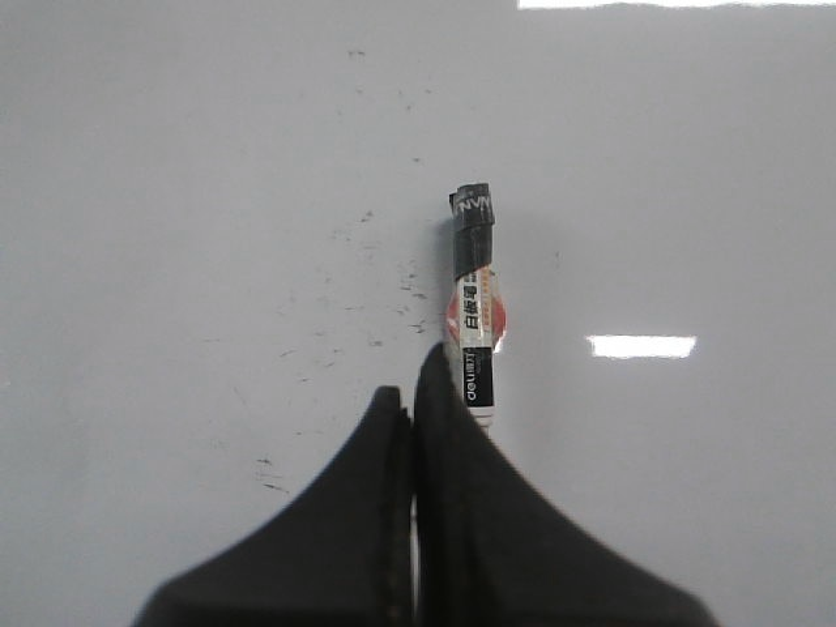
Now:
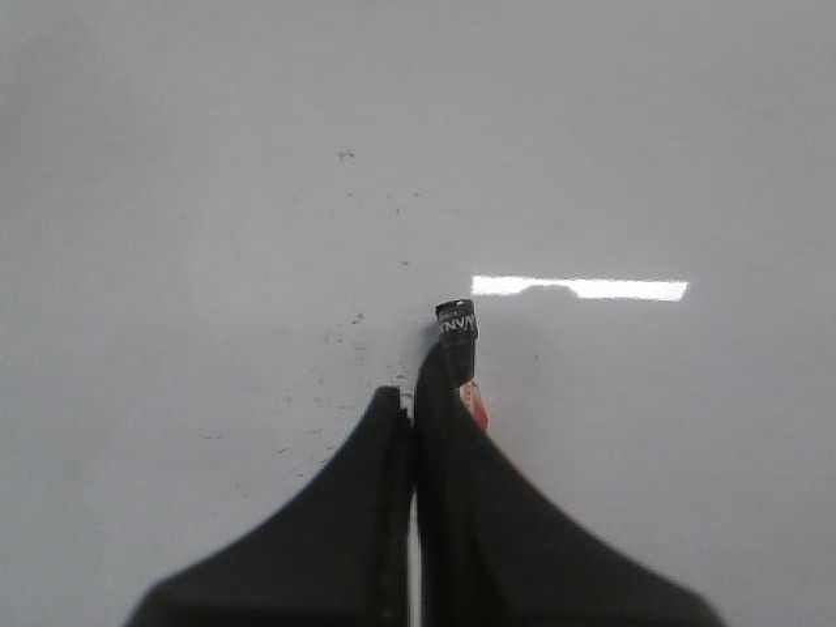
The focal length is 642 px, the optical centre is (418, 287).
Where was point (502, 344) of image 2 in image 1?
[519, 240]
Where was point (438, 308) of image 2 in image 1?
[452, 196]
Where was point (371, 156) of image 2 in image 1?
[381, 52]
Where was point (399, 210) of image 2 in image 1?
[409, 106]
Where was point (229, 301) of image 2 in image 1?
[232, 199]
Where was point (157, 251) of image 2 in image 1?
[160, 149]
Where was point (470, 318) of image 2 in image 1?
[486, 199]
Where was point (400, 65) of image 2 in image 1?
out of view
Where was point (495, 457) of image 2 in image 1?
on the gripper
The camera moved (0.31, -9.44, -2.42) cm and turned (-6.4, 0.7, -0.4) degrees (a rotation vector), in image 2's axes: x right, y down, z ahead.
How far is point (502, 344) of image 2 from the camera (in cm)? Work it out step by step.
Match in image 1: (519, 240)
Lens distortion: small
Corrected for the turn = (519, 240) rotated by (6.4, -0.7, 0.4) degrees = (513, 168)
Disparity in y = 168 − 344 = -176 px
Pixels from centre = 168 − 287 = -119 px
Depth = (focal length × move down − pixels from centre × move ahead) / disparity = (642 × (-9.44) − (-119) × (-2.42)) / (-176) = (-6060.48 − 287.98) / (-176) = -6348.46 / (-176) = 36.1 cm
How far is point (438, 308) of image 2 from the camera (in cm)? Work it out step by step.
Match in image 1: (452, 196)
Lens distortion: small
Corrected for the turn = (452, 196) rotated by (6.4, -0.7, 0.4) degrees = (446, 122)
Disparity in y = 122 − 308 = -186 px
Pixels from centre = 122 − 287 = -165 px
Depth = (focal length × move down − pixels from centre × move ahead) / disparity = (642 × (-9.44) − (-165) × (-2.42)) / (-186) = (-6060.48 − 399.3) / (-186) = -6459.78 / (-186) = 34.7 cm
